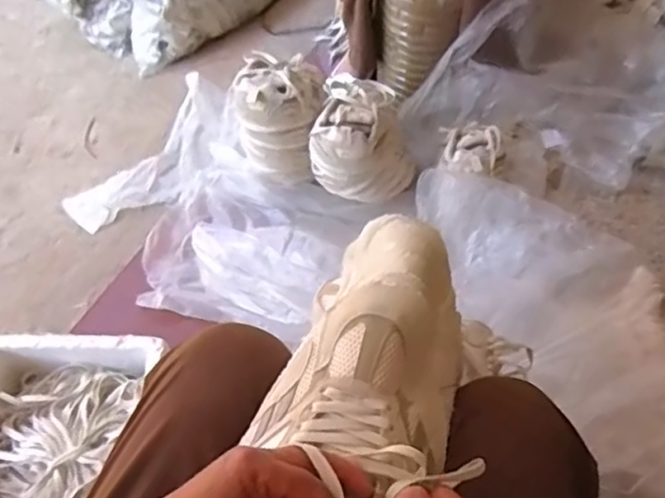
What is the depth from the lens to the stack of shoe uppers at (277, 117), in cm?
109.5
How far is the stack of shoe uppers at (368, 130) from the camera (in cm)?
106.7
